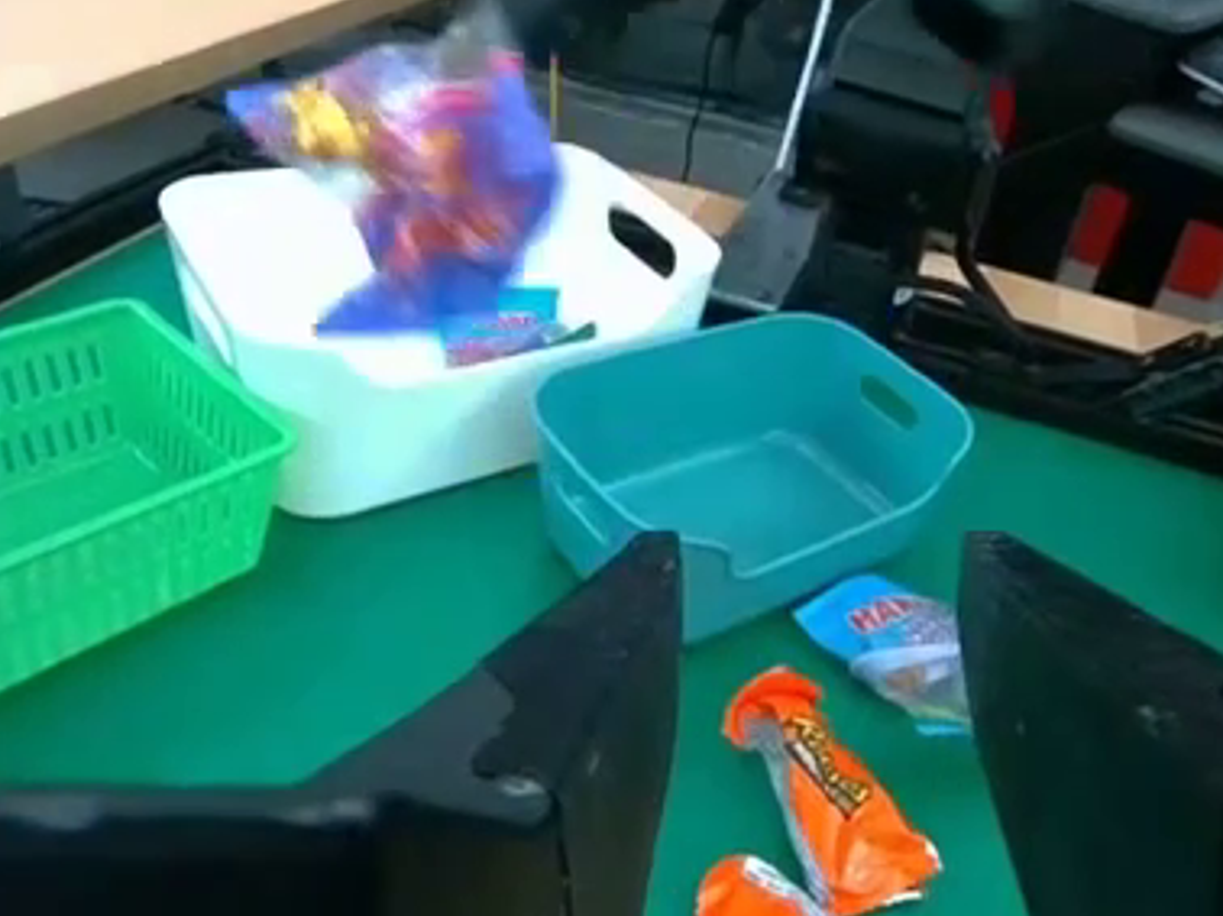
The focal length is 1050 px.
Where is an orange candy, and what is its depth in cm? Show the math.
Location: (868, 859)
Edges: (743, 691), (897, 902)
Span in pixels = √((897 - 743)² + (902 - 691)²) = 261 px
Physical span ≈ 7.2 cm
Distance = focal length × physical span / span in pixels = 1050 × 7.2 / 261 = 29.0 cm
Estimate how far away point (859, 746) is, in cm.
33.5
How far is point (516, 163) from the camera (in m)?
0.202
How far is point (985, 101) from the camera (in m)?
0.467
